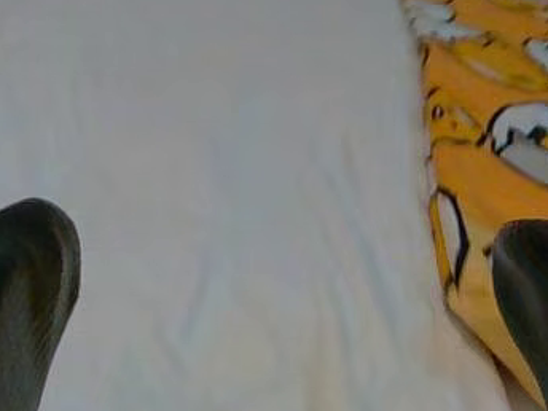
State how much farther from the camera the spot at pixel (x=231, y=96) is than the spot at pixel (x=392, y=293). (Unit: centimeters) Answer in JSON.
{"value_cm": 14.6}
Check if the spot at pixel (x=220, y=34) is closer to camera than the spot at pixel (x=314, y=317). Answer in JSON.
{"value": false}
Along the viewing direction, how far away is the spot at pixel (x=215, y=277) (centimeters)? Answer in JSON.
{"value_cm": 31.6}
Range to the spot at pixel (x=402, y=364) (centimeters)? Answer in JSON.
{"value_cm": 30.2}
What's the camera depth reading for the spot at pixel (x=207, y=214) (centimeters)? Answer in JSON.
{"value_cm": 35.9}
